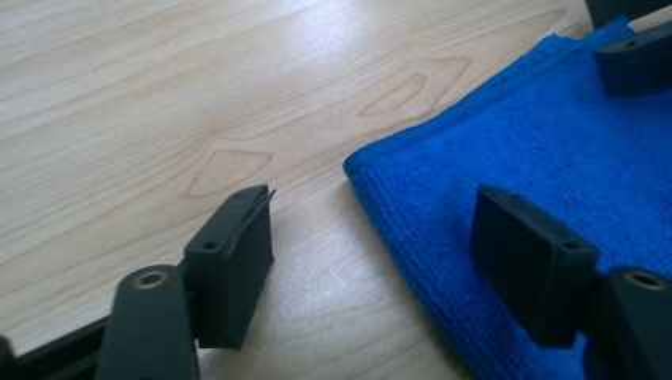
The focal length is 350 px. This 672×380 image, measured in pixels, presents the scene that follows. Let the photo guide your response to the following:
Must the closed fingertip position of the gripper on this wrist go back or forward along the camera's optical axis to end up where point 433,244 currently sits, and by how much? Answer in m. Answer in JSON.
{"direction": "back", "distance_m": 0.021}

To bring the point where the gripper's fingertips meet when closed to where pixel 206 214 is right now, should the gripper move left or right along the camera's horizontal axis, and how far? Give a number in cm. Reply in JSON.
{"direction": "left", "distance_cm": 5.1}

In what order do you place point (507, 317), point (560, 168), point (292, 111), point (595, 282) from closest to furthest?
point (595, 282) < point (507, 317) < point (560, 168) < point (292, 111)

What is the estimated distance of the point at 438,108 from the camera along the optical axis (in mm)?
138

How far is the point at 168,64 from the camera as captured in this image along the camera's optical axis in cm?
13.8

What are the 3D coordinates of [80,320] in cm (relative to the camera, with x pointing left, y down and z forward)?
(7.0, 3.6, 9.3)

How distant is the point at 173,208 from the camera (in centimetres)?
11.0

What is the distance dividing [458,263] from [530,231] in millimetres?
24

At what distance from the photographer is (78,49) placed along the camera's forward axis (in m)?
0.137

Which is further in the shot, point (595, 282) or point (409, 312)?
point (409, 312)

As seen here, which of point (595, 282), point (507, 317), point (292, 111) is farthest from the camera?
point (292, 111)

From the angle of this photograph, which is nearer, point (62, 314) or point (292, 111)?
point (62, 314)

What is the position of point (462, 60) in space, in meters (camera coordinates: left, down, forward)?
(-0.056, -0.057, 0.152)

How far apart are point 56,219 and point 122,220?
0.020 meters

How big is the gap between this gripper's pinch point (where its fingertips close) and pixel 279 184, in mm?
31

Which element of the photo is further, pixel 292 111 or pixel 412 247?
pixel 292 111

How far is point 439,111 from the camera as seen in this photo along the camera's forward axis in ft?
0.451

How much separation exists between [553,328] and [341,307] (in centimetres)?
5.4

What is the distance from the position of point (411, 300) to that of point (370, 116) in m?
0.070

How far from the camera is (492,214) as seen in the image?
0.274 ft

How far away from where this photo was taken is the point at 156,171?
116 millimetres

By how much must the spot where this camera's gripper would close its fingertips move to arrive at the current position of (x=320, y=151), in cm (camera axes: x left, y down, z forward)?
(1.5, -2.2, 1.1)

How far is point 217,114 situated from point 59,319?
79 mm

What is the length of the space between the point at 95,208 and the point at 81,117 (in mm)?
38

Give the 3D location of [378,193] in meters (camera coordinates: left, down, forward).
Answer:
(-0.012, 0.001, 0.096)

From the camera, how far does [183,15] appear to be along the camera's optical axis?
0.496 ft

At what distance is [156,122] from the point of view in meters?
0.125
